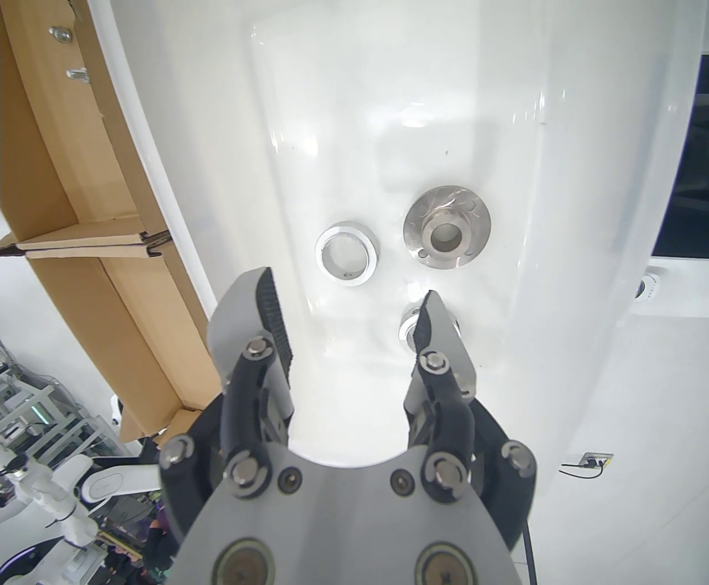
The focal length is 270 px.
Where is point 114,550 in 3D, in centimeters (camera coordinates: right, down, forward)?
(-276.5, 304.0, 277.0)

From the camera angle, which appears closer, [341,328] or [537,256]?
[537,256]

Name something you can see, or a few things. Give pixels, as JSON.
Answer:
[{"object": "plain metal ring", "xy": [347, 252]}]

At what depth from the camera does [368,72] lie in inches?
6.04

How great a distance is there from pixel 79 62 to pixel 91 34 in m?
0.114

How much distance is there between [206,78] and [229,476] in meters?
0.243

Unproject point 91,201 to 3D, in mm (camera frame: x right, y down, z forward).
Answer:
(-276, -102, 270)

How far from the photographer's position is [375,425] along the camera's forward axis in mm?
310

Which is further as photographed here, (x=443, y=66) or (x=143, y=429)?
(x=143, y=429)

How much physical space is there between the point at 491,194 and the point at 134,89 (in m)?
0.256

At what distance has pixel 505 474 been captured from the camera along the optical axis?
0.208 ft

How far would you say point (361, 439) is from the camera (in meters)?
0.332

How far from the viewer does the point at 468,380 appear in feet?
0.284

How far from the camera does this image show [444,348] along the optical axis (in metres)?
0.097

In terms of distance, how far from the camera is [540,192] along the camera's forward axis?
0.516 ft

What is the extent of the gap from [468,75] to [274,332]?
0.172m

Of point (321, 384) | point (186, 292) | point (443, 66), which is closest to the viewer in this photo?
point (443, 66)

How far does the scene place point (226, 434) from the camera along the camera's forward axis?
0.066m
